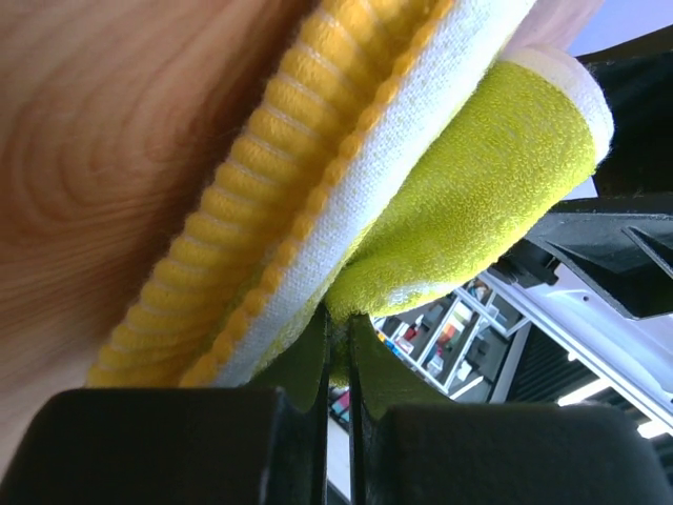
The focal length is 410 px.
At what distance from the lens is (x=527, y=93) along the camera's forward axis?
110 mm

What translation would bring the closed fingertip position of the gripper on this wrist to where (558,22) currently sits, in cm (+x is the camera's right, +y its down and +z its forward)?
(16.0, -19.2, 15.0)

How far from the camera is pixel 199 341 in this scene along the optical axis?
0.080 metres

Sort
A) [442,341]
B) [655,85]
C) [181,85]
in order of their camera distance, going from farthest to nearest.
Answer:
[442,341] > [655,85] > [181,85]

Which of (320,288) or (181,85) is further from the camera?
(320,288)

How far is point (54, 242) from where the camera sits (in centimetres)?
4.7

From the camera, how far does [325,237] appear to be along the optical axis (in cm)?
7.8

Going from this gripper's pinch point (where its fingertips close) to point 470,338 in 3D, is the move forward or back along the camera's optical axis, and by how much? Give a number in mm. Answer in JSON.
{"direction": "forward", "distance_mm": 3641}

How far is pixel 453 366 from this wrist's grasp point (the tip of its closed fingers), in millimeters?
3693

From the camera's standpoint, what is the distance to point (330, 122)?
6.8cm

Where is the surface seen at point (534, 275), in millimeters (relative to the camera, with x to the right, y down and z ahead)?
(205, 21, 438)

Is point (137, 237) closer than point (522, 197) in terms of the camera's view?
Yes

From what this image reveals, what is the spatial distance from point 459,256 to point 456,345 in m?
3.897

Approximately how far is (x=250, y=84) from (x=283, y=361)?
5.6cm

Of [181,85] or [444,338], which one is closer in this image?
[181,85]

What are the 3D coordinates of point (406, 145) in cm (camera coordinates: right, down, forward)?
(1.2, -2.1, 7.9)

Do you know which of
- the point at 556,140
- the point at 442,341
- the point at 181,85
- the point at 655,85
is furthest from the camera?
the point at 442,341

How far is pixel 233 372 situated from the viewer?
82 mm

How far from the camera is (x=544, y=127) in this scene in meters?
0.110

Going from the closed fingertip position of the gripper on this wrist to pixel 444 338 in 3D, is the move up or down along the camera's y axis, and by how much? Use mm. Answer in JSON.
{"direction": "down", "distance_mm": 764}

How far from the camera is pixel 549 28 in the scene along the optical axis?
0.283 metres

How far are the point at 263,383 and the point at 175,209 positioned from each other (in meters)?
0.036

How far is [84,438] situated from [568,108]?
122mm

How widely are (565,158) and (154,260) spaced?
106 millimetres

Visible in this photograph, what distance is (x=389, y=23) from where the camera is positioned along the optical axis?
0.065 meters

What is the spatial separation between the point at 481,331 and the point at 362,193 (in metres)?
4.060

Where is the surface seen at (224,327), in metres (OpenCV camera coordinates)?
(-0.023, 0.014, 0.080)
